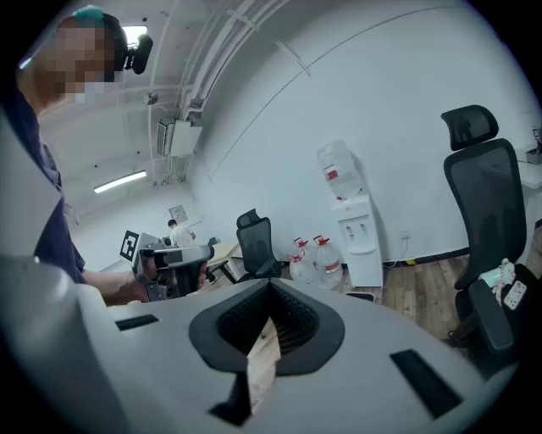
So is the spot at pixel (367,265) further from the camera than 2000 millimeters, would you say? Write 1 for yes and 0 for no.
0

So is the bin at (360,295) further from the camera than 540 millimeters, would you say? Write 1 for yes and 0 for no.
1

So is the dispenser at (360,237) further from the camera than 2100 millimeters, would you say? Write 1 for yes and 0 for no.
0

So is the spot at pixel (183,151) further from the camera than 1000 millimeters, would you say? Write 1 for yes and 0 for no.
1

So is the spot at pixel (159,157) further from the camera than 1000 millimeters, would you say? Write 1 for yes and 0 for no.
1

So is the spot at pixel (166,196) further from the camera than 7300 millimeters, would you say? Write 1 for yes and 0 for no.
0

